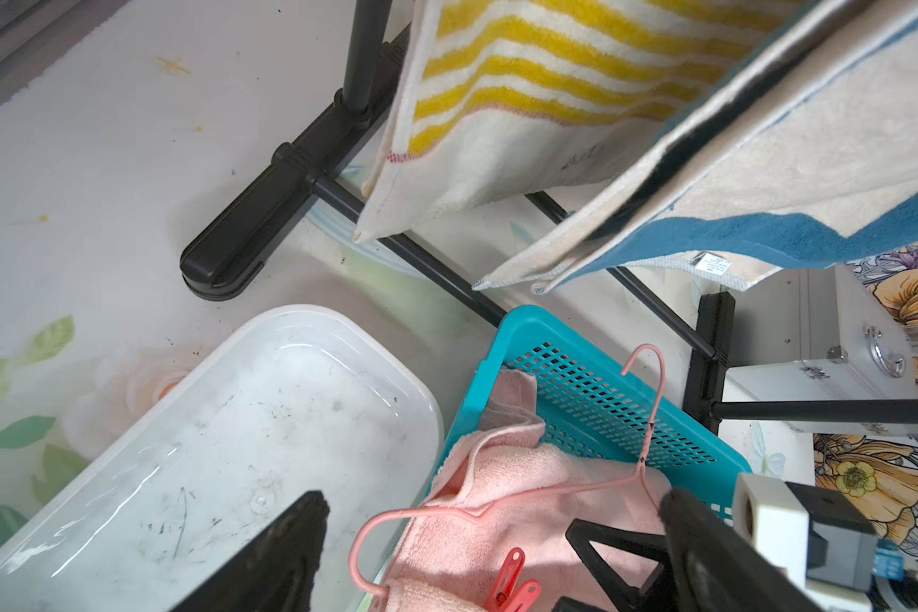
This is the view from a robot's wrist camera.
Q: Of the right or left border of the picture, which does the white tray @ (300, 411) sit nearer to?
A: Left.
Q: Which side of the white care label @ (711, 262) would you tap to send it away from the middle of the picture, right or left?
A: Left.
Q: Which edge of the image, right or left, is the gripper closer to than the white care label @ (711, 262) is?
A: Left.
